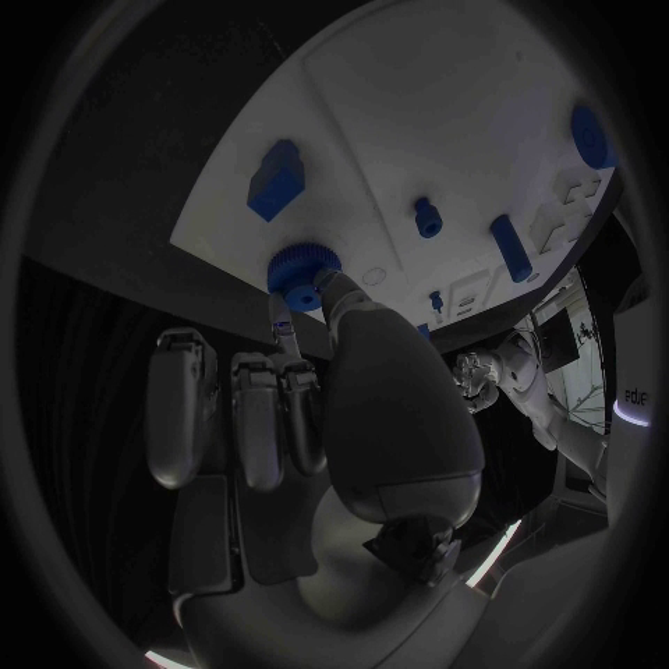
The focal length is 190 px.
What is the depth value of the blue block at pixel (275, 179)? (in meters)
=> It's roughly 0.057 meters from the lens.
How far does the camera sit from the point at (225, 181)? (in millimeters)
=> Maybe 75 millimeters.
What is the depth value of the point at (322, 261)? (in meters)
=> 0.126 meters.
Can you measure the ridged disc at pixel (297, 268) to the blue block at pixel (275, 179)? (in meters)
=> Approximately 0.071 meters.
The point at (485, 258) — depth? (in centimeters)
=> About 15.5 centimeters.
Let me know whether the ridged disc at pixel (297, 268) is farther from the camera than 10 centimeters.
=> Yes.
